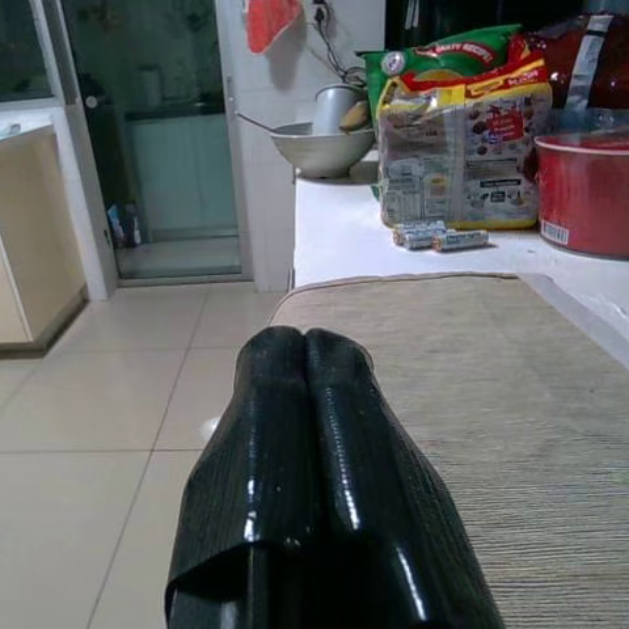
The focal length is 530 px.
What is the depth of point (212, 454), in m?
0.069
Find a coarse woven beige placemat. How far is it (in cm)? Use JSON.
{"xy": [547, 439], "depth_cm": 23.5}
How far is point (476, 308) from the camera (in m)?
0.355
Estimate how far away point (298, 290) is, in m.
0.412
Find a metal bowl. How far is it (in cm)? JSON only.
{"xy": [320, 156], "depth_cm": 71.8}
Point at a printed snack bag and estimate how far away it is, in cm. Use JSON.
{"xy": [456, 138], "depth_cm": 47.5}
